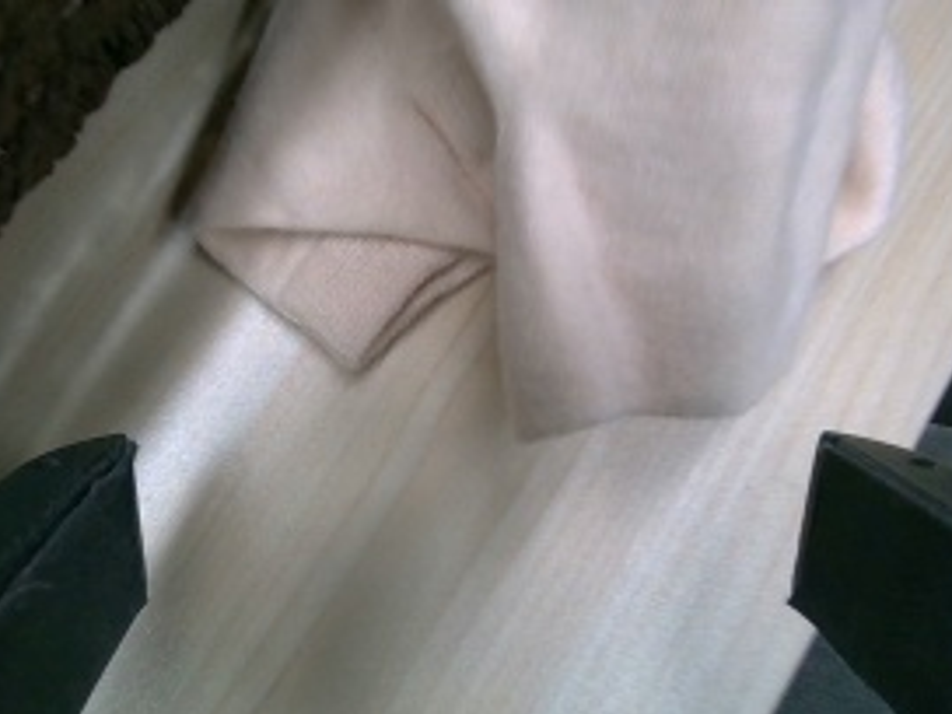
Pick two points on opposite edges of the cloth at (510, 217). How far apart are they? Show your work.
Actual size ≈ 12.7 cm
Opposite edges: (197, 217), (883, 217)
Size in the image = 883 − 197 = 686 px
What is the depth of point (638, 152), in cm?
9.1
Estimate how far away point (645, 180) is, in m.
0.093
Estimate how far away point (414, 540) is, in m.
0.132
